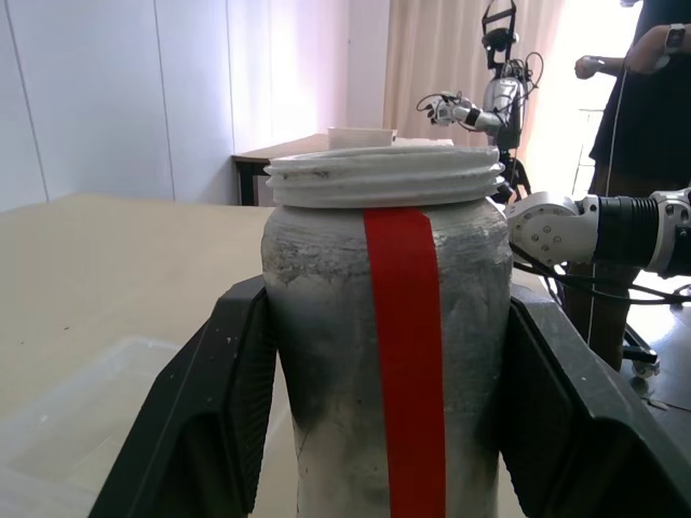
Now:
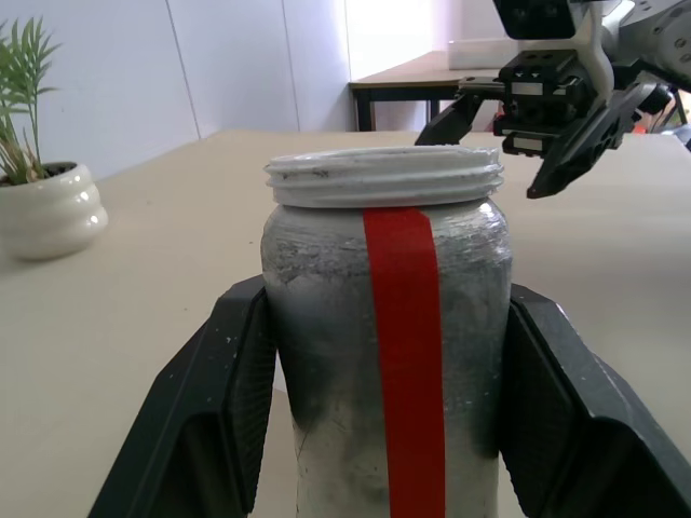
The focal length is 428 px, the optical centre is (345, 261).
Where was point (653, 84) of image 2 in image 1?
hidden
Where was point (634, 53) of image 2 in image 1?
hidden
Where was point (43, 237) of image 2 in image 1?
out of view
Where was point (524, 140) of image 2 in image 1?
hidden
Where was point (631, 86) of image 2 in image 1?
hidden
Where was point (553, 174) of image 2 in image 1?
hidden
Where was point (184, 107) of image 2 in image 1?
[30, 164]
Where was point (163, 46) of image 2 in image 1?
[8, 97]
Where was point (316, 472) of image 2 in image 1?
on the gripper
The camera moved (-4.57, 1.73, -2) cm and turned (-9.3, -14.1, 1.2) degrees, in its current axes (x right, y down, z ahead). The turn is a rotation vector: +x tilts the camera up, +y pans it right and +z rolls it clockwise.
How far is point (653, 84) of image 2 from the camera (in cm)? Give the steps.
Match in image 1: hidden, so can't triangulate
Depth by eye ≈ 26.7 cm
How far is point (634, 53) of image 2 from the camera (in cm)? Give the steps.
Match in image 1: hidden, so can't triangulate
Depth by eye ≈ 26.7 cm
